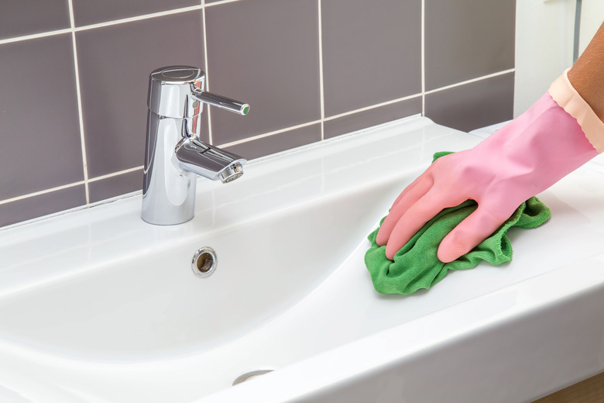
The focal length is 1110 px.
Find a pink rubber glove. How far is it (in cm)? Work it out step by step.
Position in the image: (497, 172)
Edge pixels: (386, 248), (591, 111)
Apparent size = sqrt((591 - 386)^2 + (248 - 111)^2) = 247 px
True size ≈ 24.1 cm
Depth = focal length * true size / apparent size = 1110 * 24.1 / 247 = 108.3 cm
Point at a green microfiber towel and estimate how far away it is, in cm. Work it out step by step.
Position in the image: (428, 240)
Edge pixels: (371, 274), (549, 209)
Apparent size = sqrt((549 - 371)^2 + (274 - 209)^2) = 189 px
True size ≈ 18.8 cm
Depth = focal length * true size / apparent size = 1110 * 18.8 / 189 = 110.4 cm
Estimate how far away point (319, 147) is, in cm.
131.5
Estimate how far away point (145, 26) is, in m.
1.141
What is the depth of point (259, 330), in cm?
115.5
